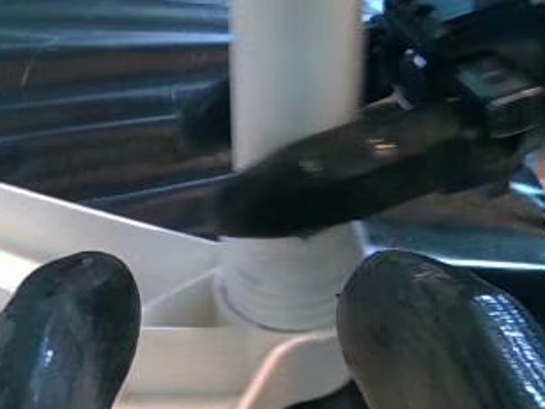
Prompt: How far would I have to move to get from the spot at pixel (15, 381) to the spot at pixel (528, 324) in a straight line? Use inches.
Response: 2.0 inches.

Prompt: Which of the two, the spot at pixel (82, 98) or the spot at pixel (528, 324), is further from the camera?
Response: The spot at pixel (82, 98).

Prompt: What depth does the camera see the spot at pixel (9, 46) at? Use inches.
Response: 16.8 inches.

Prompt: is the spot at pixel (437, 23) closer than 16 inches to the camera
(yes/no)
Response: Yes.

